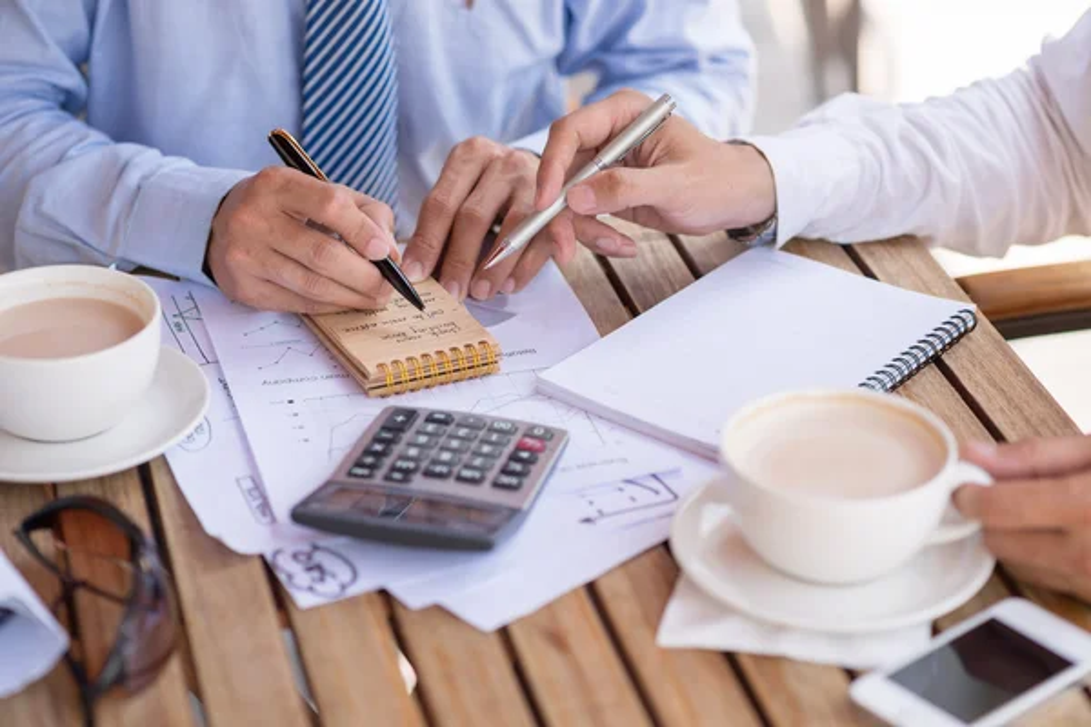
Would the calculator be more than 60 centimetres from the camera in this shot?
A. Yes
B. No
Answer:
A
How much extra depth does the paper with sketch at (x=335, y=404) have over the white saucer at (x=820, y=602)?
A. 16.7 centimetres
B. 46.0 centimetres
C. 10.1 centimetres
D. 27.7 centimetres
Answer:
A
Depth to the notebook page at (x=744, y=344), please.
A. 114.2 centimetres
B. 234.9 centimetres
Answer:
A
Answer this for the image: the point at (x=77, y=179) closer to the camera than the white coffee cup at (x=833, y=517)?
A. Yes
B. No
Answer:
B
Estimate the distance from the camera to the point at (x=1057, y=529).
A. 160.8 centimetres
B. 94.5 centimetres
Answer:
B
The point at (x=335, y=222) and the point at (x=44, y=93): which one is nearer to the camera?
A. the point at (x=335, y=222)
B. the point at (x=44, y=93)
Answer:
A
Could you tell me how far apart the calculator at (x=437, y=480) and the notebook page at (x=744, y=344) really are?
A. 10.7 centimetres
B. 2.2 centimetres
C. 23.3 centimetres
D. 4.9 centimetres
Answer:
C
